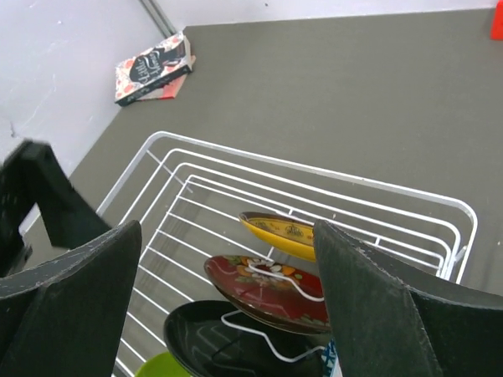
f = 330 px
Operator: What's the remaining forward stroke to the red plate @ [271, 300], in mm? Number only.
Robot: 19
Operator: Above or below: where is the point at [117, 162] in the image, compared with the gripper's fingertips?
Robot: above
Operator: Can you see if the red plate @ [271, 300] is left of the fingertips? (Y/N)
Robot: N
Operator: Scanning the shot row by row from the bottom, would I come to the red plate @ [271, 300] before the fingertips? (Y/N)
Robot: Y
